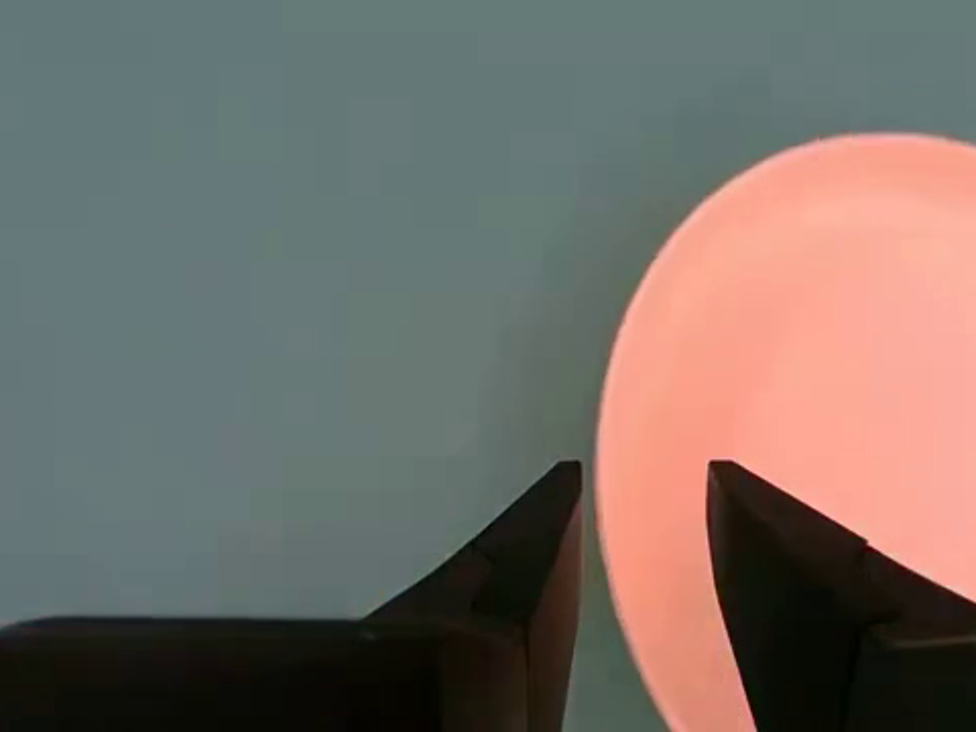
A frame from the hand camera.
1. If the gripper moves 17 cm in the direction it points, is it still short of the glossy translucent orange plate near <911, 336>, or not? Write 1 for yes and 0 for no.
0
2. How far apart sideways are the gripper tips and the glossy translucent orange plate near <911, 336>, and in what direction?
3.2 in to the right
